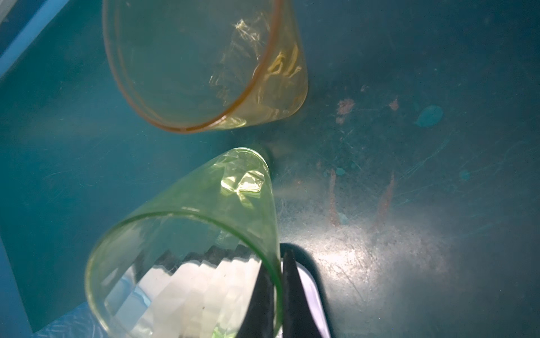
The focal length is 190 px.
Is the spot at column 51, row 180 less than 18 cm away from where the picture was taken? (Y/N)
N
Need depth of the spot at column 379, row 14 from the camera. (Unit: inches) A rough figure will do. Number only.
6
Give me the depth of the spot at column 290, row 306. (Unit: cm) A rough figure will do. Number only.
6
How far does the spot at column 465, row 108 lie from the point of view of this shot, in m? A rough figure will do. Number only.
0.15
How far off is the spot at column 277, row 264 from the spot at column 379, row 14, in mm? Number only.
200
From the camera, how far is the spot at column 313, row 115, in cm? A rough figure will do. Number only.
19
